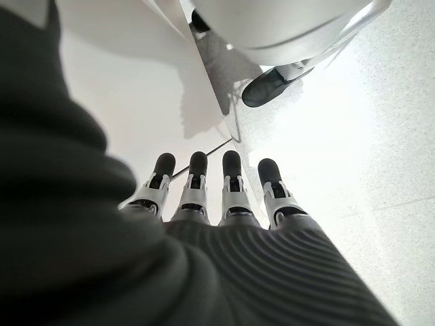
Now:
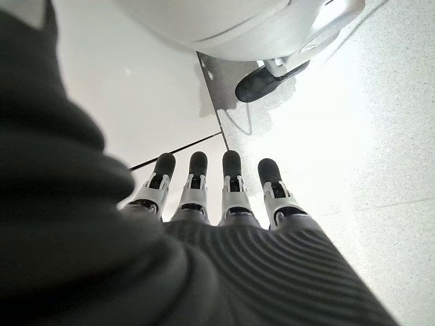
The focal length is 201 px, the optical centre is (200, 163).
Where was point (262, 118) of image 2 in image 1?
[271, 122]
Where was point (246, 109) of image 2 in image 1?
[254, 113]
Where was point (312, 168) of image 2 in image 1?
[326, 170]
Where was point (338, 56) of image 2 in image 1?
[345, 56]
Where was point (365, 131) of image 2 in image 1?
[377, 129]
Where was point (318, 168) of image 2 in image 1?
[332, 169]
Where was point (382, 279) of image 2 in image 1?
[405, 279]
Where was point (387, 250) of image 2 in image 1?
[408, 248]
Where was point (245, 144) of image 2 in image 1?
[254, 149]
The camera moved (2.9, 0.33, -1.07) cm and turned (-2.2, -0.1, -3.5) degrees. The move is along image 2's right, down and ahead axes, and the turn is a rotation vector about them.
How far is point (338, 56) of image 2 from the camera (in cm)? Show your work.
Match in image 1: (345, 56)
Lens distortion: small
Without the rotation = (345, 56) rotated by (2.2, 0.1, 3.5) degrees = (355, 55)
Parallax in x = 355 - 338 = 17 px
Pixels from centre = 355 - 200 = 155 px
Depth = (focal length * move right - pixels from centre * move ahead) / parallax = (201 * 2.9 - 155 * (-1.07)) / 17 = (582.9 - (-165.85)) / 17 = 748.75 / 17 = 44.0 cm
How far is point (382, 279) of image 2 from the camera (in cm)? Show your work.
Match in image 1: (405, 279)
Lens distortion: too large to triangulate
Estimated depth ≈ 51.8 cm
